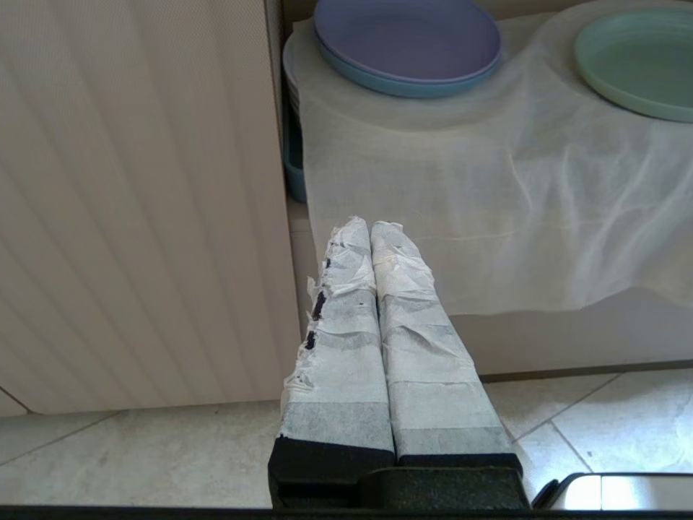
In three-dimensional space, how far apart are the ribbed cabinet door at x=68, y=201 and the blue plate at x=373, y=79, in metres?

0.29

The blue plate at x=373, y=79 or the ribbed cabinet door at x=68, y=201, farther from camera?

blue plate

What depth would a depth sensor at the camera report for point x=686, y=235, in metres?

0.49

Of the two, point x=45, y=70 and point x=30, y=266, which one is farther back?

point x=30, y=266

